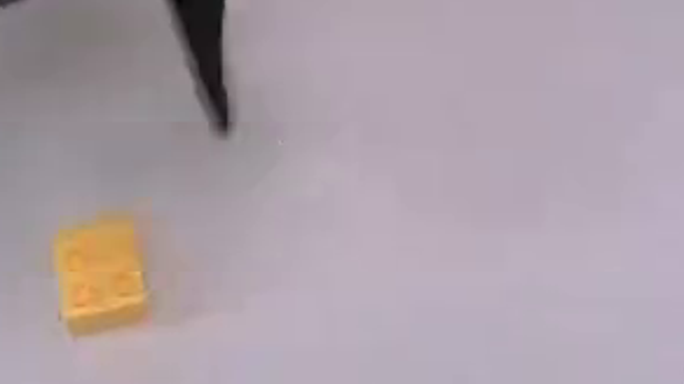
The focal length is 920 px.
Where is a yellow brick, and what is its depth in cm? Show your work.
Position in the image: (97, 258)
Endpoints: (90, 226), (108, 327)
Apparent size = √((108 − 90)² + (327 − 226)²) = 103 px
Physical size ≈ 4.0 cm
Distance from the camera = focal length × physical size / apparent size = 920 × 4.0 / 103 = 35.7 cm
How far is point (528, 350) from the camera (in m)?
0.360
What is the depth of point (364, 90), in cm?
43.3
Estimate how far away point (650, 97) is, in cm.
43.4
